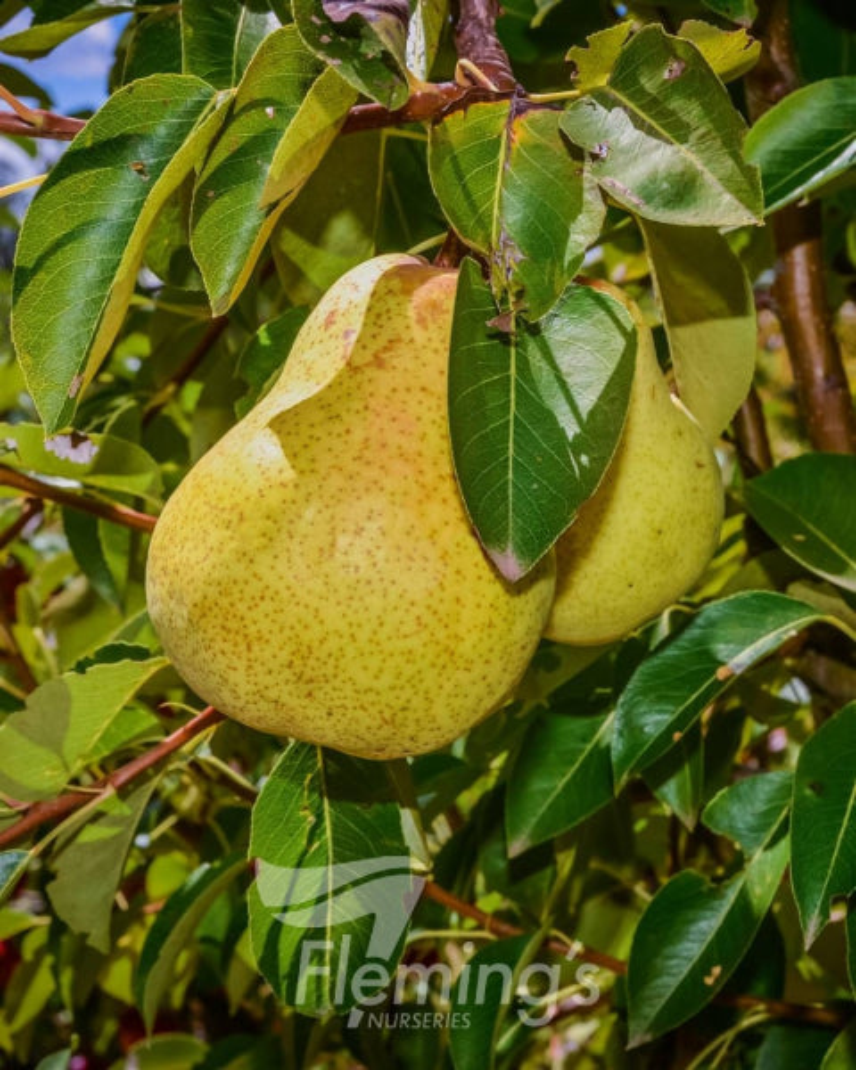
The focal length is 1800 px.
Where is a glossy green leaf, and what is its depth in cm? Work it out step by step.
Pixel: (98, 232)
Opposite edges: (31, 393), (170, 75)
Size in pixels = √((170 - 31)² + (393 - 75)²) = 347 px
True size ≈ 7.0 cm
Distance = focal length × true size / size in pixels = 1800 × 7.0 / 347 = 36.3 cm
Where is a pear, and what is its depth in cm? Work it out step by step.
Pixel: (346, 541)
Opposite edges: (336, 748), (361, 266)
Size in pixels = √((361 - 336)² + (748 - 266)²) = 483 px
True size ≈ 9.8 cm
Distance = focal length × true size / size in pixels = 1800 × 9.8 / 483 = 36.5 cm
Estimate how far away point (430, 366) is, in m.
0.386
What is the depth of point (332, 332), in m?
0.397
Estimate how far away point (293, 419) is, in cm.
37.2
